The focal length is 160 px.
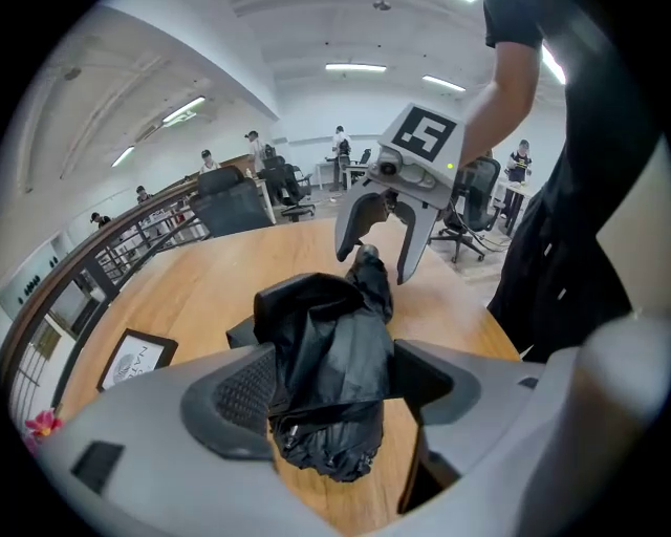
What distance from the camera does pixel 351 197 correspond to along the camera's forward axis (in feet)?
0.621

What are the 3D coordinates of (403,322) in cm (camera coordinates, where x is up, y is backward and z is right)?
(-7.4, -19.5, 8.8)

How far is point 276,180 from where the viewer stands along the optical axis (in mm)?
2106

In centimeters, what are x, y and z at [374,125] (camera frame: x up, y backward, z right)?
(391.5, -344.6, 104.2)

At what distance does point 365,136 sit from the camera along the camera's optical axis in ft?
11.955

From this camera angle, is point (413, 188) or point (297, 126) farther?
point (297, 126)

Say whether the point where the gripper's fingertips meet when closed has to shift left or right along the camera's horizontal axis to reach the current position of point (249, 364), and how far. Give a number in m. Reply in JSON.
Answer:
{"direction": "left", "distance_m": 0.046}

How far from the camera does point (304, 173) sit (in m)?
4.100

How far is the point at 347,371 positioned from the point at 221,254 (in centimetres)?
46.5

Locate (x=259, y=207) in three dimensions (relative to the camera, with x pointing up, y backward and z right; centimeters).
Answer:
(46.6, -111.7, -60.3)

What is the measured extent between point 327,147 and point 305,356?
4.943m

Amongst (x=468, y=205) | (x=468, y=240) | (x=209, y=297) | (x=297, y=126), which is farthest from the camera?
(x=297, y=126)

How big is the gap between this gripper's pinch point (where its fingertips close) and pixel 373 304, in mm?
67

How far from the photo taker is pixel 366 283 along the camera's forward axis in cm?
17.8

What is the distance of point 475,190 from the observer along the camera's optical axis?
107.0 centimetres

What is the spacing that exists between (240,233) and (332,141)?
4403mm

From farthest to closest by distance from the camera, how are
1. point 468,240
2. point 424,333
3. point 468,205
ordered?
point 468,240 → point 468,205 → point 424,333

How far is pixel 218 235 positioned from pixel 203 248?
23.87 inches

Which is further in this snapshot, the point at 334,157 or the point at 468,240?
the point at 334,157

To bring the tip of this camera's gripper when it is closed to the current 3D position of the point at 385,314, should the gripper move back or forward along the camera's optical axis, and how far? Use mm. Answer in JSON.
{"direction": "forward", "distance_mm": 73}

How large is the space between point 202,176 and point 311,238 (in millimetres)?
1095

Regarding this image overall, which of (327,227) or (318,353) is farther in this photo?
(327,227)

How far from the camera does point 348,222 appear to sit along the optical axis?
0.189m

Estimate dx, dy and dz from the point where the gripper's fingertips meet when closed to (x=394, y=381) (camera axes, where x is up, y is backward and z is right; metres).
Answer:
(-0.017, 0.028, 0.028)

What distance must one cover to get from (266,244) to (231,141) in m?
4.749

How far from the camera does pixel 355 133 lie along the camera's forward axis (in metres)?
3.566

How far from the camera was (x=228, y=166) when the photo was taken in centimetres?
92.7
